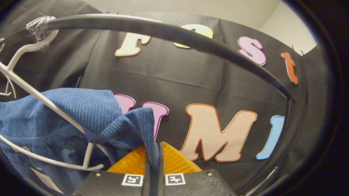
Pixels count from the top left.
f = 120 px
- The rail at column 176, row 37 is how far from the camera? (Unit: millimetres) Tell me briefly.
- Depth: 82 mm.
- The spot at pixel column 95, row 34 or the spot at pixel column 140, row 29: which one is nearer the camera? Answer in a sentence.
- Pretty sure it's the spot at pixel column 140, row 29.
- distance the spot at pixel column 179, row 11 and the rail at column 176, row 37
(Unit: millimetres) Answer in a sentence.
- I get 1028 mm.
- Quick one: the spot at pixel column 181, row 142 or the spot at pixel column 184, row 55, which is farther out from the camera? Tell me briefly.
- the spot at pixel column 184, row 55
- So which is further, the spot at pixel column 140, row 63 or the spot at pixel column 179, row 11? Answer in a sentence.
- The spot at pixel column 179, row 11 is deeper.
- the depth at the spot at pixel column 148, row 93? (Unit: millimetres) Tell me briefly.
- About 511 mm.
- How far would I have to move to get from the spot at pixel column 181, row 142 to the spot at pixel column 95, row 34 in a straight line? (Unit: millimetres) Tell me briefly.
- Roughly 1048 mm.
